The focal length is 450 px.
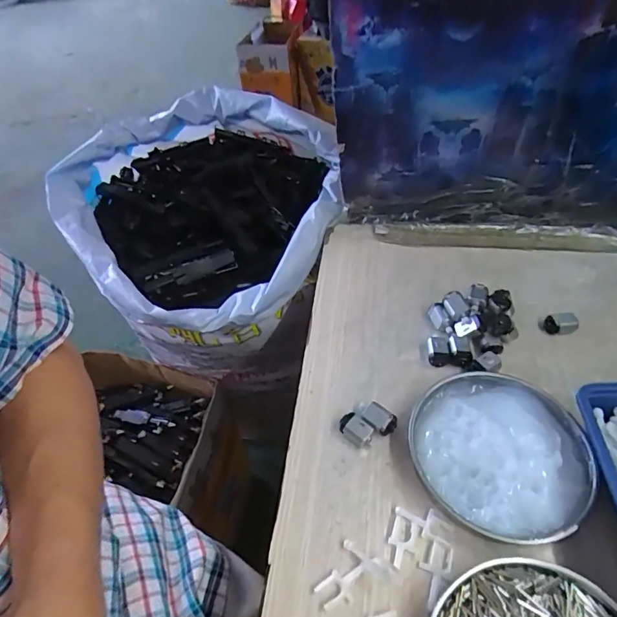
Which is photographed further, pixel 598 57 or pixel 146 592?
pixel 598 57

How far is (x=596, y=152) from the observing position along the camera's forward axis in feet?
1.531

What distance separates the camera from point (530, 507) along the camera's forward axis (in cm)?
31.0

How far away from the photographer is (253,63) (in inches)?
77.21

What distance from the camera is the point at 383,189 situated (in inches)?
20.70

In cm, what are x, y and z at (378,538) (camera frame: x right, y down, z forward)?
(5.0, 16.5, 31.9)

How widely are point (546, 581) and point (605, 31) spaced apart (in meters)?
0.448

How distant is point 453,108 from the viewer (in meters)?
0.448

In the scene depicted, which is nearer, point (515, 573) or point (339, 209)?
point (515, 573)

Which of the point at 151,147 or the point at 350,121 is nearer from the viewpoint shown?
the point at 350,121

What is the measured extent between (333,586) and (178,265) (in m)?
0.417

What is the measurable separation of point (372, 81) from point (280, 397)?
0.517 m

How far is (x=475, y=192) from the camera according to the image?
52.0 cm

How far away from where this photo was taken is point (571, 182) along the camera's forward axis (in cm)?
49.4

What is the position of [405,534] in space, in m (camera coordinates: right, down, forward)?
(0.069, 0.162, 0.320)

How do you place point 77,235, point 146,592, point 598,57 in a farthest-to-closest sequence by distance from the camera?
point 77,235 → point 598,57 → point 146,592

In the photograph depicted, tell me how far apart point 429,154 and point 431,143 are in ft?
0.051

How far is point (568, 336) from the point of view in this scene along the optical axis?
44.7cm

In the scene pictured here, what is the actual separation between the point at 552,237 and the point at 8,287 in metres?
0.549

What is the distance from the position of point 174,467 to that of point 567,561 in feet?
1.852

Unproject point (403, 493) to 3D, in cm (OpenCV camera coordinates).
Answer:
(7.2, 14.1, 33.8)

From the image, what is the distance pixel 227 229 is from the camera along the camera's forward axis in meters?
0.637

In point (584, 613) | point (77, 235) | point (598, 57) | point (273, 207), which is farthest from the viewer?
point (273, 207)
